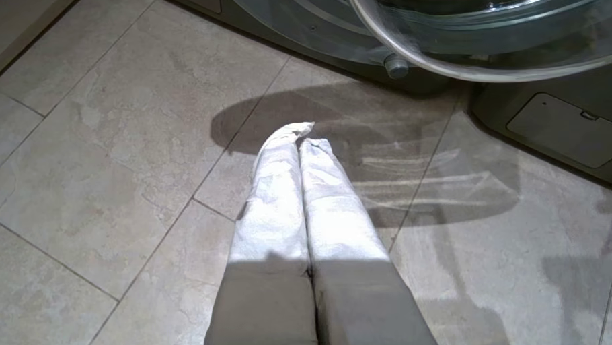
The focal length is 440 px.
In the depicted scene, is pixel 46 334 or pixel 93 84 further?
pixel 93 84

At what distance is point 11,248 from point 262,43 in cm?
59.9

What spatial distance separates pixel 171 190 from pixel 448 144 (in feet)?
1.66

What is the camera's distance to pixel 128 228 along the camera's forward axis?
0.70m

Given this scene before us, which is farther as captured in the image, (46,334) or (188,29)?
(188,29)

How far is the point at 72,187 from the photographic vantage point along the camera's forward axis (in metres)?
0.72

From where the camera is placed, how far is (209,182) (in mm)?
754

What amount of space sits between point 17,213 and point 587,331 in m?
0.93

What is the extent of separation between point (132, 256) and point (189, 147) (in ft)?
0.70

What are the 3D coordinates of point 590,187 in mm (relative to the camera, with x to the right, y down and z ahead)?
(492, 26, 823)

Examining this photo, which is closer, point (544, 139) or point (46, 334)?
point (46, 334)

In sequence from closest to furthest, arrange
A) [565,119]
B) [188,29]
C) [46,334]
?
[46,334] → [565,119] → [188,29]

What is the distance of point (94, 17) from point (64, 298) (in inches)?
22.95

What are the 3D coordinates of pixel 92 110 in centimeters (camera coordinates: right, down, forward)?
(-40.3, -11.8, 79.2)

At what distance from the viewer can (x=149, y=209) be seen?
28.42 inches

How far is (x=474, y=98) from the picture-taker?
86.6 cm

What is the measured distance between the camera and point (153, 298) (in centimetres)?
66.1

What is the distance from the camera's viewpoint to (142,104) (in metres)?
0.81

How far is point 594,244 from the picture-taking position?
77.7cm

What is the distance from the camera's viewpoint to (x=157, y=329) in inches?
25.28

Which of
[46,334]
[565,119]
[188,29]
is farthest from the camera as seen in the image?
[188,29]

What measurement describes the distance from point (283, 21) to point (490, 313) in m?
0.55

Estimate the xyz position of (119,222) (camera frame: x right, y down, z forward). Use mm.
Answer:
(-312, 82, 707)
